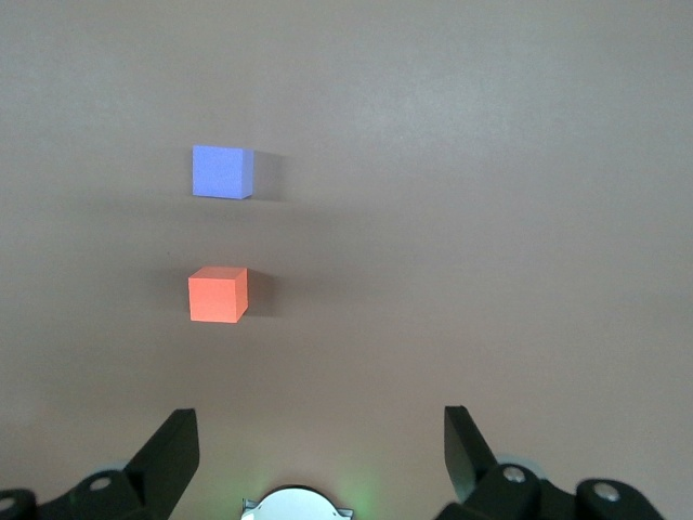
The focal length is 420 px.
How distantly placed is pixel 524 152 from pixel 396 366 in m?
0.349

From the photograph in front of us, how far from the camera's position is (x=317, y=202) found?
1.868ft

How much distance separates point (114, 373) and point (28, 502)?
62.9 centimetres

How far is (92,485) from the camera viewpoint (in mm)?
101

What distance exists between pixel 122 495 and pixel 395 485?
2.214 feet

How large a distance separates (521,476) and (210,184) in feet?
1.567

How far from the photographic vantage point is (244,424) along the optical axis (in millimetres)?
661

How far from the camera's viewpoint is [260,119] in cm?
54.4

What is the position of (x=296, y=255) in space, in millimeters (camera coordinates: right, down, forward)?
(-74, -9, 589)

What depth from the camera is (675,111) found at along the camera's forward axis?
0.527 meters

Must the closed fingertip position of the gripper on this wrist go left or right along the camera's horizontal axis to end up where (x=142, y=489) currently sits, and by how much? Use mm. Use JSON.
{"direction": "left", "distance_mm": 45}

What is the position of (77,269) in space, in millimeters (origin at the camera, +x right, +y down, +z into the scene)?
(-394, 11, 603)

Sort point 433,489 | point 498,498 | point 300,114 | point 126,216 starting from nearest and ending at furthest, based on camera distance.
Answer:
point 498,498
point 300,114
point 126,216
point 433,489

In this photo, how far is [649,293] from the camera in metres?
0.588

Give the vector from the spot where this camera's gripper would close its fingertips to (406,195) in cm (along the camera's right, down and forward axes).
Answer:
(8.8, -14.9, 40.0)

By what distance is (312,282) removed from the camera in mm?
599

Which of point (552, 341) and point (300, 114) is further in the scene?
point (552, 341)

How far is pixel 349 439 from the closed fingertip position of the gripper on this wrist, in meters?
0.546

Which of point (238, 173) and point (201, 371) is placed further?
point (201, 371)

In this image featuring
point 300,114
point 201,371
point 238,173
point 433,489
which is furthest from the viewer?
point 433,489

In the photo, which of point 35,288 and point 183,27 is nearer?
point 183,27

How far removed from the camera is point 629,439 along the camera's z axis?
64.8 cm

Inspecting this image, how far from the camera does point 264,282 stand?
1.970ft

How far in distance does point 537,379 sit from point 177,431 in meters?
0.612

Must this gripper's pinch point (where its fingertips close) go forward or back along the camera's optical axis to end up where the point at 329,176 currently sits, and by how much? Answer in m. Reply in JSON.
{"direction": "forward", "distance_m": 0.396}

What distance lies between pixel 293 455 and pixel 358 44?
0.611m

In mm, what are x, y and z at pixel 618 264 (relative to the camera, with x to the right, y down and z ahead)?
(376, 4, 579)
